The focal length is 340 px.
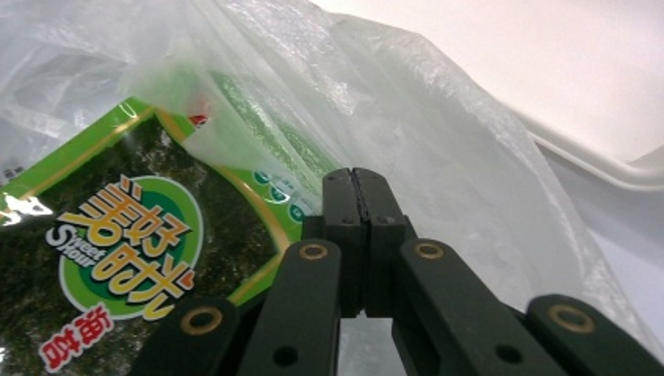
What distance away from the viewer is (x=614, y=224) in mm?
126

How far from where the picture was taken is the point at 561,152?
0.453 feet

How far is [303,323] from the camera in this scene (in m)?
0.054

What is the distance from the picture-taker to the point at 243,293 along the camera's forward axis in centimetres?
10.5

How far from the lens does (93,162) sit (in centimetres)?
13.1

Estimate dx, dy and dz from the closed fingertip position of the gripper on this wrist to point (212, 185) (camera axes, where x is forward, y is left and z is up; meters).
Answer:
(0.012, 0.052, 0.007)

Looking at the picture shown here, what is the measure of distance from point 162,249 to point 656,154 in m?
0.194

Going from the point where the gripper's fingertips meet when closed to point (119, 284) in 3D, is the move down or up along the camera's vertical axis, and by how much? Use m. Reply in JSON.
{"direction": "down", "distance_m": 0.026}

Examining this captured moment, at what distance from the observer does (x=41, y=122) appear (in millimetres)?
154

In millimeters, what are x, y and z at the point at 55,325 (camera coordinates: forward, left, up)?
(109, 89, -44)

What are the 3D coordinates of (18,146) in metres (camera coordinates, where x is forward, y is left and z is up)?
(0.155, 0.143, 0.019)

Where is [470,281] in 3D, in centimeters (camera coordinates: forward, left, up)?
(6.3, -2.6, -1.7)

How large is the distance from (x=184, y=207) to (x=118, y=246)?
26 millimetres

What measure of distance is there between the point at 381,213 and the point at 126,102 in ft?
0.385

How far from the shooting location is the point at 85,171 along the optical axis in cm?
13.0

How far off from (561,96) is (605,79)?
0.023 metres

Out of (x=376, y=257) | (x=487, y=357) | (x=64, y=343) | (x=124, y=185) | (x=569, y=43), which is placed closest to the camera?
(x=487, y=357)

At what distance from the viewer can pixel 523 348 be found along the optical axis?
0.157 feet

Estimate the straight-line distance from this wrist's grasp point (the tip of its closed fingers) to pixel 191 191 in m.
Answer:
0.061

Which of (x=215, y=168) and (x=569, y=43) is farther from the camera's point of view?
(x=569, y=43)

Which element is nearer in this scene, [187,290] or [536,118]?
[187,290]

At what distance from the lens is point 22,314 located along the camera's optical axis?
0.111 m

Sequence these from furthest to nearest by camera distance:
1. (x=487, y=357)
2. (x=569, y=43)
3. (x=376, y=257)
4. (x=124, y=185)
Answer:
1. (x=569, y=43)
2. (x=124, y=185)
3. (x=376, y=257)
4. (x=487, y=357)

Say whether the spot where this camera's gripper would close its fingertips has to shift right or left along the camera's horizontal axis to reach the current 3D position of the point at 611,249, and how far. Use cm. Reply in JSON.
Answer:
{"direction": "right", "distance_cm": 9.2}

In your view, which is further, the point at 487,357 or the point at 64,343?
the point at 64,343

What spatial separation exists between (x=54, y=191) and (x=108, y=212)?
0.025 meters
